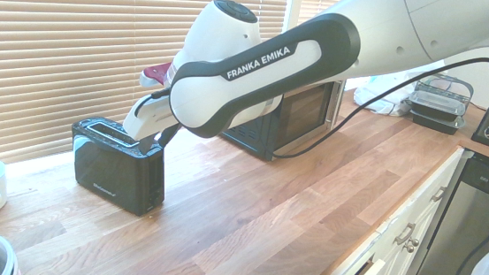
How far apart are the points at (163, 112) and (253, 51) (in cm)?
24.1
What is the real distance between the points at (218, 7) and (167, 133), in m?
0.315
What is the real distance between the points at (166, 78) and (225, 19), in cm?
15.5
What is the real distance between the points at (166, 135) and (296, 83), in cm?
41.6
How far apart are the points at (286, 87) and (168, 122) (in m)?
0.306
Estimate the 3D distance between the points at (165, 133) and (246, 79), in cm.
36.9
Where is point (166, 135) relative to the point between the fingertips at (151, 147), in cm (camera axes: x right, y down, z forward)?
2.9, -2.3, 0.3
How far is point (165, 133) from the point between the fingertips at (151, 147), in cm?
4.0
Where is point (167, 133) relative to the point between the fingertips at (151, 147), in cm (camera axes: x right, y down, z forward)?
3.2, -2.7, 0.0
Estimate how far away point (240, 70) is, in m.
0.398
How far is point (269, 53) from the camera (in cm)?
37.9
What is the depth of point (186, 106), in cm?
43.4
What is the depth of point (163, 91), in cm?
55.2
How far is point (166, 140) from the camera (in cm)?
71.9
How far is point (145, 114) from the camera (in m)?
0.544
